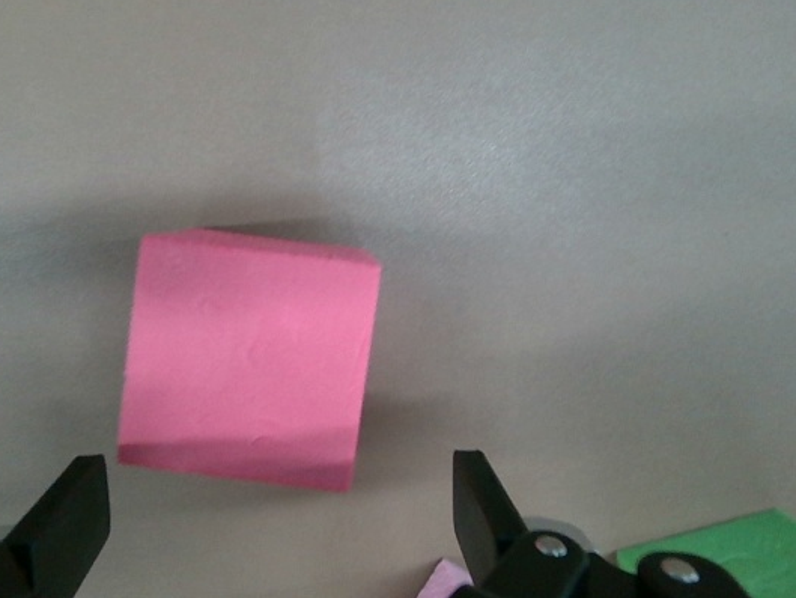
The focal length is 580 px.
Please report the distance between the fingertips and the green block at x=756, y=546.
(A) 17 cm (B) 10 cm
(A) 17 cm
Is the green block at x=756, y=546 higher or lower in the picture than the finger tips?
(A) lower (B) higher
(A) lower
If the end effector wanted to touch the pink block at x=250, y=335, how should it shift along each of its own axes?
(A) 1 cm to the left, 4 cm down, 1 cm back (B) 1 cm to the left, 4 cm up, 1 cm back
(B) 1 cm to the left, 4 cm up, 1 cm back
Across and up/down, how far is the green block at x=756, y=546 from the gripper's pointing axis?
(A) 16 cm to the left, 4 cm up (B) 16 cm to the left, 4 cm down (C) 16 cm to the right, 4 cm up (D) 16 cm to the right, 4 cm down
(D) 16 cm to the right, 4 cm down
